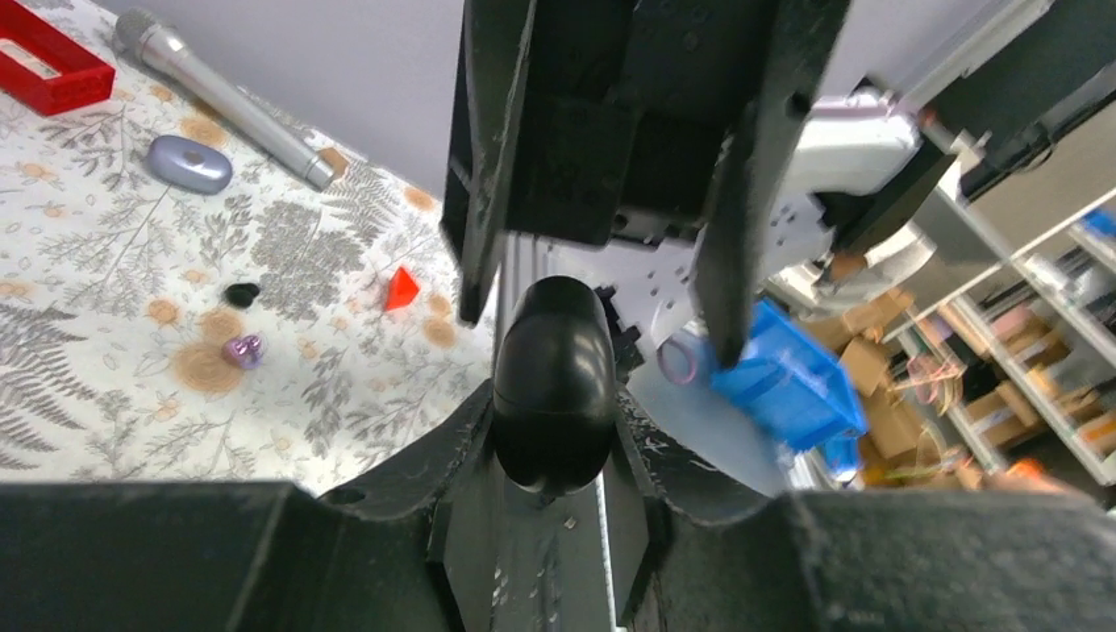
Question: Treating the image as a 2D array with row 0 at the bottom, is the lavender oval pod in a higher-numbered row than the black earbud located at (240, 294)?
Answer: yes

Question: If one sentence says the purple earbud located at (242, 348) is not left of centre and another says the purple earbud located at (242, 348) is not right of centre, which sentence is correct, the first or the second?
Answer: the second

